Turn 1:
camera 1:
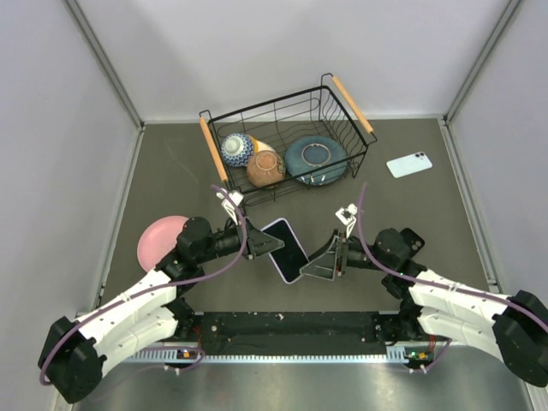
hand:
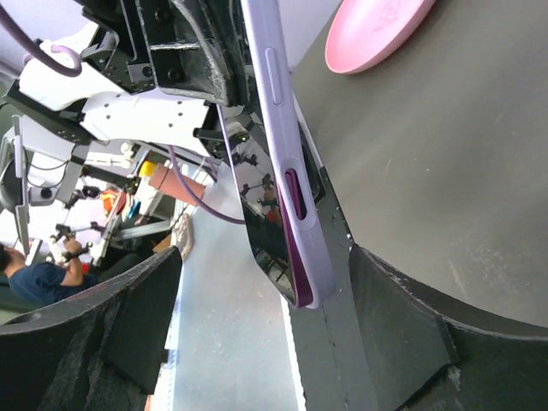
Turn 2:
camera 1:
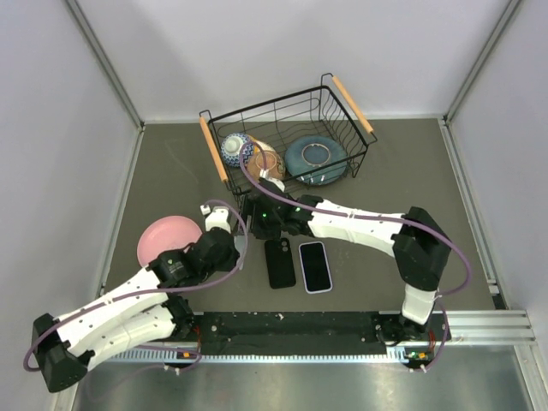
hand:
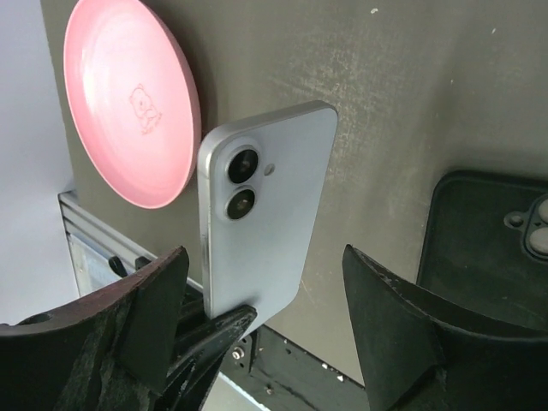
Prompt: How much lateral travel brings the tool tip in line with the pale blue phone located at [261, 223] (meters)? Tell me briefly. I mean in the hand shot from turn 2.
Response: Probably 0.002 m to the left.

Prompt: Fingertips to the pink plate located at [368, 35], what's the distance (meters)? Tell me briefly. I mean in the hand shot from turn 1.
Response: The gap is 0.427 m.

